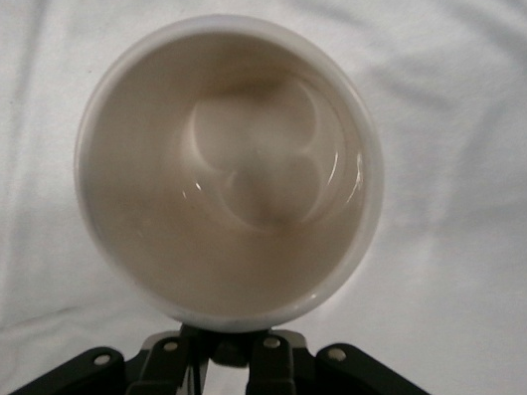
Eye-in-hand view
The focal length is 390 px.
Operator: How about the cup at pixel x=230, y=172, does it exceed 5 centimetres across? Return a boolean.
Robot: True
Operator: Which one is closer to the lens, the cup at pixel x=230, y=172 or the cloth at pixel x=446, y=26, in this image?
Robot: cup
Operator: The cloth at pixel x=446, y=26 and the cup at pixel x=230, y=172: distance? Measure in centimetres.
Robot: 18.7
